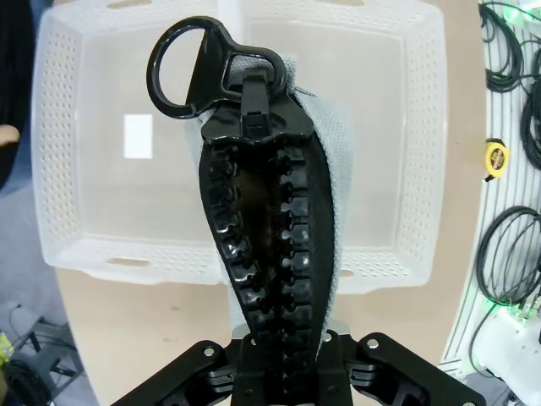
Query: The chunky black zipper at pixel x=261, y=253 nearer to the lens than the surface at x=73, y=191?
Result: Yes.
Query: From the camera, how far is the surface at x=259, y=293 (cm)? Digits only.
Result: 9.3
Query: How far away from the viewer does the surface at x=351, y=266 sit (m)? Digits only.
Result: 0.317
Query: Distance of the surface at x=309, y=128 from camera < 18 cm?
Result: Yes.
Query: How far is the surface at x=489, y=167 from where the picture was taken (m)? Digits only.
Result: 0.439
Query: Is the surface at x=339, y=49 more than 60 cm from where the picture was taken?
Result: No.
